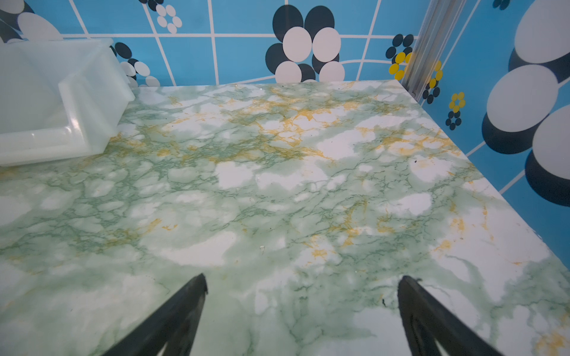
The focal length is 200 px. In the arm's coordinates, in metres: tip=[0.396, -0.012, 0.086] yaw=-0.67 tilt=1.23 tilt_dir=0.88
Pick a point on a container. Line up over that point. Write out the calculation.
Container: at (66, 94)
Spot straight below the gripper: (294, 319)
Offset right in the picture ≈ -0.240 m
Offset up in the picture ≈ 0.173 m
Picture right, in the arm's axes = (cos(yaw), sin(yaw)) = (cos(-0.67), sin(-0.67)) = (0.784, -0.621)
Picture up, in the arm's axes = (-sin(yaw), cos(yaw)) = (0.621, 0.784)
Move = offset right × picture right + offset up × picture up = -0.240 × (0.784, -0.621) + 0.173 × (0.621, 0.784) = (-0.081, 0.285) m
Goal = tip + move = (0.396, -0.012) + (-0.081, 0.285) = (0.315, 0.273) m
Distance to move = √((-0.081)² + 0.285²) = 0.296 m
Lined up before the move (within 0.02 m)? 0.296 ≥ 0.02, so no
